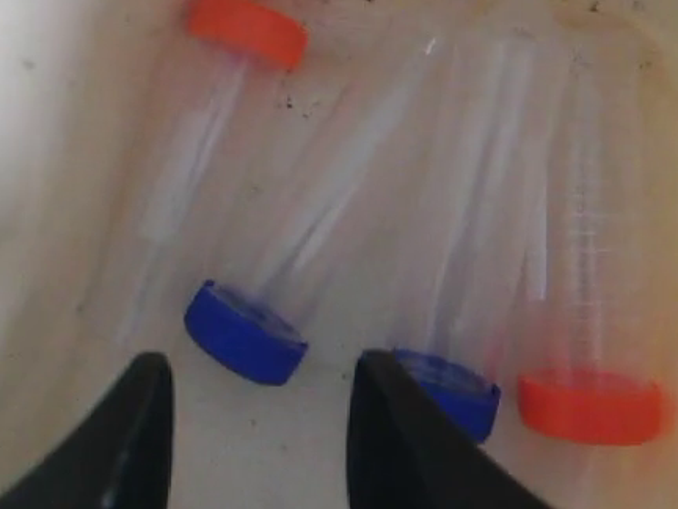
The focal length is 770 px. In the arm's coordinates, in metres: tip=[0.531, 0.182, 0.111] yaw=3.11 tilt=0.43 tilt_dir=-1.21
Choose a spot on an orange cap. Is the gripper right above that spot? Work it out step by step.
Orange cap: at (589, 407)
Where the gripper would land: (321, 329)
Error right in the picture ≈ 0.069 m
Error up in the picture ≈ -0.016 m
Picture right, in the arm's axes = (cos(yaw), sin(yaw)) = (cos(3.11), sin(3.11)) = (-1.000, 0.032)
Picture up, in the arm's axes = (-sin(yaw), cos(yaw)) = (-0.032, -1.000)
Move = error right × picture right + error up × picture up = 0.069 × (-1.000, 0.032) + (-0.016) × (-0.032, -1.000) = (-0.068, 0.018) m
New position = tip + move = (0.531, 0.182) + (-0.068, 0.018) = (0.463, 0.200) m
Distance to move = √((-0.068)² + 0.018²) = 0.070 m
Lined up (within 0.02 m)? 0.070 ≥ 0.02, so no
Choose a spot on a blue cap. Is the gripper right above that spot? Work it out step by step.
Blue cap: at (466, 385)
Where the gripper would land: (321, 329)
Error right in the picture ≈ 0.038 m
Error up in the picture ≈ -0.012 m
Picture right, in the arm's axes = (cos(yaw), sin(yaw)) = (cos(3.11), sin(3.11)) = (-1.000, 0.032)
Picture up, in the arm's axes = (-sin(yaw), cos(yaw)) = (-0.032, -1.000)
Move = error right × picture right + error up × picture up = 0.038 × (-1.000, 0.032) + (-0.012) × (-0.032, -1.000) = (-0.038, 0.013) m
New position = tip + move = (0.531, 0.182) + (-0.038, 0.013) = (0.493, 0.195) m
Distance to move = √((-0.038)² + 0.013²) = 0.040 m
Lined up (within 0.02 m)? 0.040 ≥ 0.02, so no
